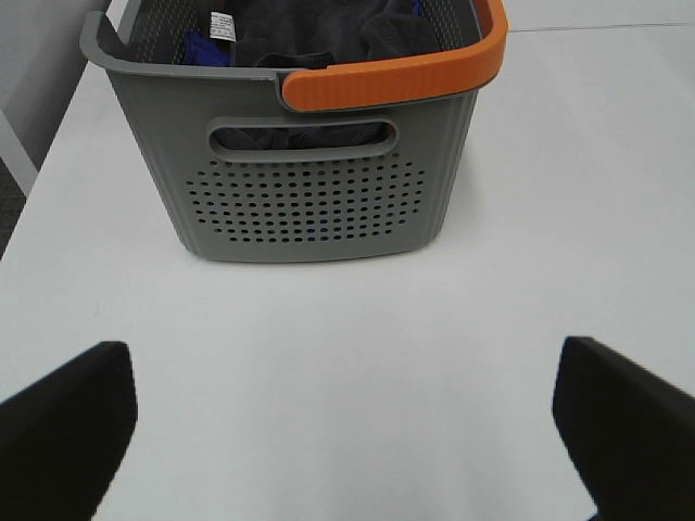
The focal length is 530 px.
Is distance camera to the grey basket at (315, 185) smaller than 73 centimetres? True or false?
Answer:
True.
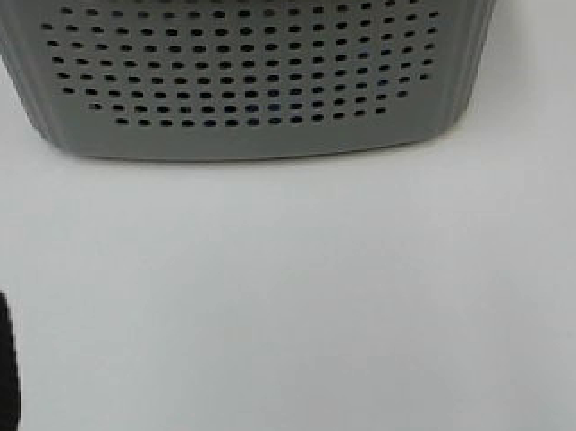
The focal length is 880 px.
Is distance camera to pixel (133, 27) smaller than 90 centimetres? True or false?
Answer:
True.
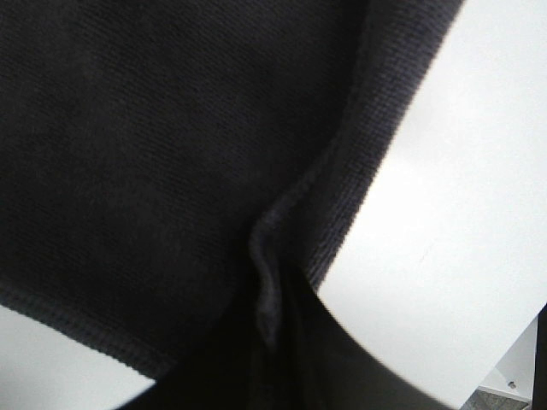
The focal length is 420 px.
Is distance camera to the cloth at (153, 145) smaller than 7 centimetres? True or false?
Answer:
False.
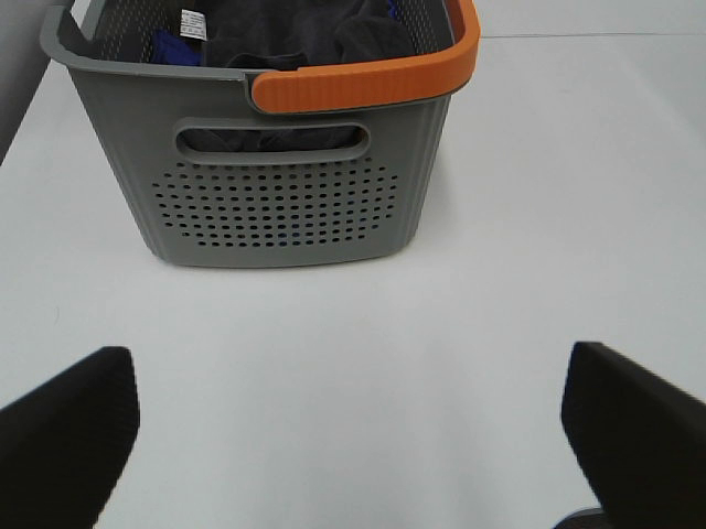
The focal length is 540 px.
Is distance camera to the bright blue cloth at (169, 46) smaller than 40 centimetres? True or false?
Answer:
False.
